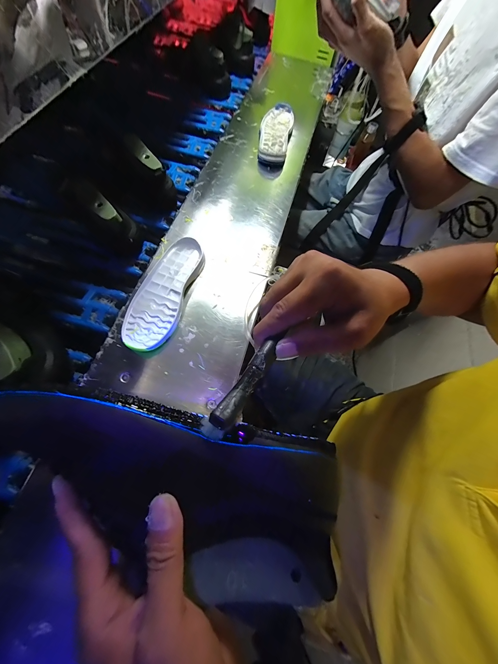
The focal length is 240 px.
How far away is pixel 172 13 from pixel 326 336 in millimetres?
1536

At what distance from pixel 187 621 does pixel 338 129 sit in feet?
3.863

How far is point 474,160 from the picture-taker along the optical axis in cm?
41.2

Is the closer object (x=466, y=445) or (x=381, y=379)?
(x=466, y=445)

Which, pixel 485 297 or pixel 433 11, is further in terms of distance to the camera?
pixel 433 11

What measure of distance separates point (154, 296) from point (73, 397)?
315 mm

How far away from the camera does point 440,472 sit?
211 millimetres

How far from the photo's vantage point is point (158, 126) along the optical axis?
678mm

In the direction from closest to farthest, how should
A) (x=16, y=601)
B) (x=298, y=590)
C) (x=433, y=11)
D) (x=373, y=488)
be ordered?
(x=298, y=590)
(x=373, y=488)
(x=16, y=601)
(x=433, y=11)

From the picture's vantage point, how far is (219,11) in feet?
3.362

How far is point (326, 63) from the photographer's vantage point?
2.774 feet

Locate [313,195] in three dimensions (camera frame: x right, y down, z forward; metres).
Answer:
(0.216, -0.461, 0.816)

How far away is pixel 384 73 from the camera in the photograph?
1.325 ft

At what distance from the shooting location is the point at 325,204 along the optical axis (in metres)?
0.767

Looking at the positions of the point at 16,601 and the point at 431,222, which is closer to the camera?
the point at 16,601

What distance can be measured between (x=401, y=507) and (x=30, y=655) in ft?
1.473

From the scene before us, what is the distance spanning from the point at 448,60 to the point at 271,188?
374 millimetres

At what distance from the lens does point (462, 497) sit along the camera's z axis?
19.1cm

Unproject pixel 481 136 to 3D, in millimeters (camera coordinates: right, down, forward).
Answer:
(379, -319, 394)

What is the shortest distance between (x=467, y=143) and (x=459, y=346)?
0.482 meters

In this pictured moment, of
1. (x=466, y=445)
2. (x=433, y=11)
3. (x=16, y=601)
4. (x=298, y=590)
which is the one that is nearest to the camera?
(x=298, y=590)

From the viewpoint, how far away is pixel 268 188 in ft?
1.989

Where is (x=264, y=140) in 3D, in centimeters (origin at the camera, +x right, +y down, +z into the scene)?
(4.1, -50.7, 64.3)
